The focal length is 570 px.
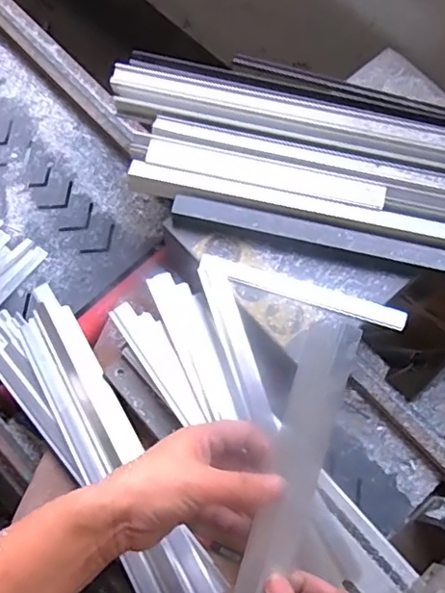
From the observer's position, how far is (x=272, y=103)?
2.217 ft

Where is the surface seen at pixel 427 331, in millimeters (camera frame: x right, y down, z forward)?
(427, 75, 1188)

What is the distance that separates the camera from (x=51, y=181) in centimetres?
76.6

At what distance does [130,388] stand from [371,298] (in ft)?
0.90

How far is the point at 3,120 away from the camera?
2.611ft

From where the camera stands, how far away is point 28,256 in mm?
722

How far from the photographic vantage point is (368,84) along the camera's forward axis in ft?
2.30

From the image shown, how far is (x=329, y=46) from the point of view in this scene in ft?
3.56

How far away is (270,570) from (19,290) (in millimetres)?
484

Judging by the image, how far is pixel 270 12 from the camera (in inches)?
46.07

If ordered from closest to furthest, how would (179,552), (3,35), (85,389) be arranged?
(179,552)
(85,389)
(3,35)

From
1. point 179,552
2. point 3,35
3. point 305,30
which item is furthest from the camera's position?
point 305,30

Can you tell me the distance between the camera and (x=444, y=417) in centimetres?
70.1

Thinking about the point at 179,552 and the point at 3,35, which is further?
the point at 3,35

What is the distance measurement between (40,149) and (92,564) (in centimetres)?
58.8

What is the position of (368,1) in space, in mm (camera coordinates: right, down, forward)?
(228, -459, 930)

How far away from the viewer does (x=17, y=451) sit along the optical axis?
2.098ft

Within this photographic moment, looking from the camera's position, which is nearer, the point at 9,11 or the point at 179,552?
the point at 179,552

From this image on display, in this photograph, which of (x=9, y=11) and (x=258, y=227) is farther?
(x=9, y=11)

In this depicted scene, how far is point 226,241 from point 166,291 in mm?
86

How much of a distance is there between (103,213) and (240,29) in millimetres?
729

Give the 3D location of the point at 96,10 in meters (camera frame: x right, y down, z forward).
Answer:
(-0.331, -0.748, 1.542)

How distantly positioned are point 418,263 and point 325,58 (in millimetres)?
668
